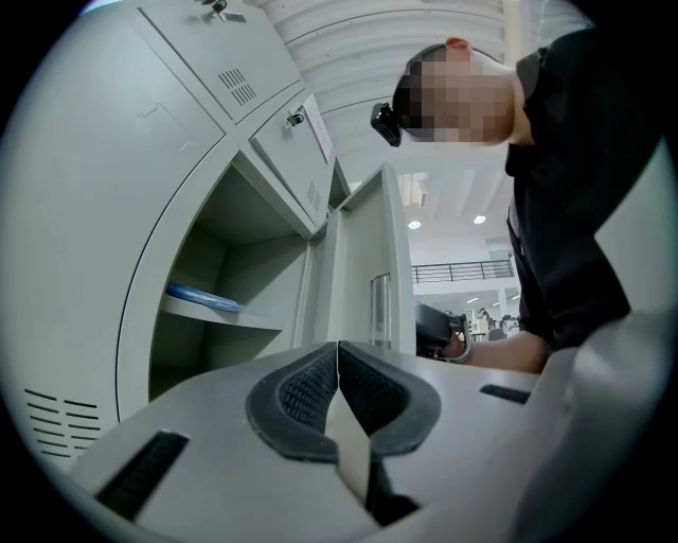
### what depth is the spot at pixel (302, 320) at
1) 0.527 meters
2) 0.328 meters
2

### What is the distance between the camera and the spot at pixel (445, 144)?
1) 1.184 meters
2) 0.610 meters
1

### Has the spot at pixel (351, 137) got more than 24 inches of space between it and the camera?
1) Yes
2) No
1

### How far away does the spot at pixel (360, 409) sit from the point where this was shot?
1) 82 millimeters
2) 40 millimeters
1

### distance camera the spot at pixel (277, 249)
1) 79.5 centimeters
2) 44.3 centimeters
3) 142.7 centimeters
2

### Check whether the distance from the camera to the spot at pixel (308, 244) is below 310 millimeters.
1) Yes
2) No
2

